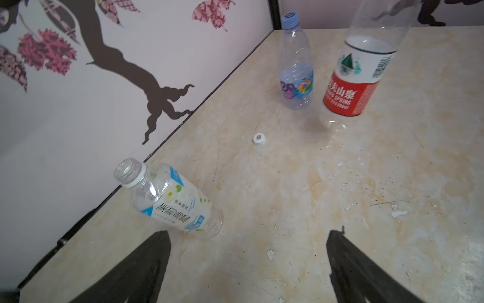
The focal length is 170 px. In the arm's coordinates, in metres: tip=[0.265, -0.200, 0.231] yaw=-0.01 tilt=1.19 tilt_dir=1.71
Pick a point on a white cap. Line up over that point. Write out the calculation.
White cap: pixel (259, 138)
Going straight down, the gripper lands at: (296, 275)
Gap right in the picture ≈ -0.037 m
Gap up in the picture ≈ 0.257 m
Picture right, in the arm's axes = (cos(yaw), sin(yaw)) = (cos(-0.01), sin(-0.01)) = (1.000, -0.010)
Picture up, in the arm's axes = (-sin(yaw), cos(yaw)) = (0.010, 1.000)
Move = gap right × picture right + gap up × picture up = -0.037 × (1.000, -0.010) + 0.257 × (0.010, 1.000) = (-0.034, 0.257) m
Target = tip + move = (0.265, -0.200) + (-0.034, 0.257) = (0.231, 0.057) m
Length of the move = √((-0.034)² + 0.257²) = 0.259 m
Lined up already (within 0.02 m)? 0.259 ≥ 0.02, so no
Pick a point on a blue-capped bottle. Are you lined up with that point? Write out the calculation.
Blue-capped bottle: pixel (296, 72)
Going straight down, the gripper lands at: (296, 275)
Gap right in the picture ≈ 0.077 m
Gap up in the picture ≈ 0.325 m
Picture right, in the arm's axes = (cos(yaw), sin(yaw)) = (cos(-0.01), sin(-0.01)) = (1.000, -0.010)
Picture up, in the arm's axes = (-sin(yaw), cos(yaw)) = (0.010, 1.000)
Move = gap right × picture right + gap up × picture up = 0.077 × (1.000, -0.010) + 0.325 × (0.010, 1.000) = (0.080, 0.324) m
Target = tip + move = (0.265, -0.200) + (0.080, 0.324) = (0.345, 0.124) m
Length of the move = √(0.080² + 0.324²) = 0.334 m
Lined up (within 0.02 m)? 0.334 ≥ 0.02, so no
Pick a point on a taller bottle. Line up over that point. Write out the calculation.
Taller bottle: pixel (382, 21)
Going straight down, the gripper lands at: (296, 275)
Gap right in the picture ≈ 0.163 m
Gap up in the picture ≈ 0.205 m
Picture right, in the arm's axes = (cos(yaw), sin(yaw)) = (cos(-0.01), sin(-0.01)) = (1.000, -0.010)
Picture up, in the arm's axes = (-sin(yaw), cos(yaw)) = (0.010, 1.000)
Move = gap right × picture right + gap up × picture up = 0.163 × (1.000, -0.010) + 0.205 × (0.010, 1.000) = (0.165, 0.203) m
Target = tip + move = (0.265, -0.200) + (0.165, 0.203) = (0.430, 0.003) m
Length of the move = √(0.165² + 0.203²) = 0.262 m
Lined up already (within 0.02 m)? 0.262 ≥ 0.02, so no
